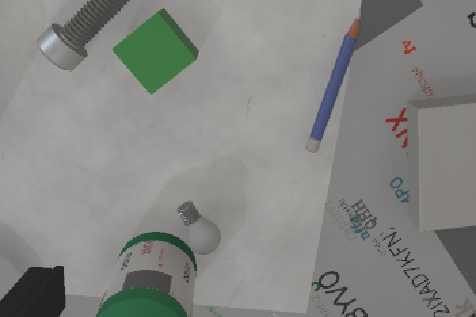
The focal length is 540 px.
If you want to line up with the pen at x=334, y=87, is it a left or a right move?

Right, no doubt.

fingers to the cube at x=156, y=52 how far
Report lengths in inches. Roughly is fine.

Something like 10 inches.

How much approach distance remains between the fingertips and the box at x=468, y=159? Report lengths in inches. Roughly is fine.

It's 11 inches.

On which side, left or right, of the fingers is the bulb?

Left, I think.

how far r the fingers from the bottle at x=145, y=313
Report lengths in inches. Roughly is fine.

That's about 10 inches.

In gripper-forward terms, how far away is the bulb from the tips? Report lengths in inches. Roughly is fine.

Roughly 11 inches.

